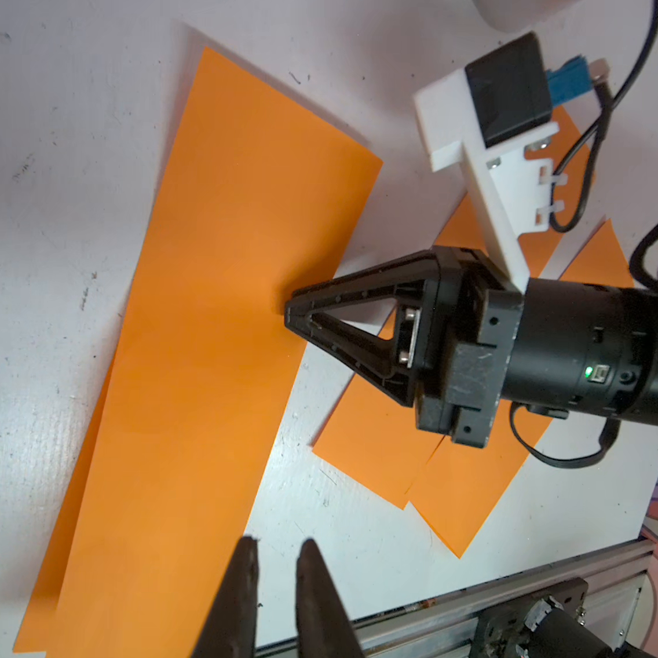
* **the paper at 373,443 lateral offset from jaws (centimetres):** 7.2 to the right
* **the paper at 373,443 forward distance from tips along the tool axis (centimetres):** 15.3
* **the orange sheet at 269,181 ahead of fingertips along the approach axis (centimetres):** 15.6
* **sideways and up-down gripper shift to the orange sheet at 269,181 (centimetres):** 0.2 to the left and 6.6 up
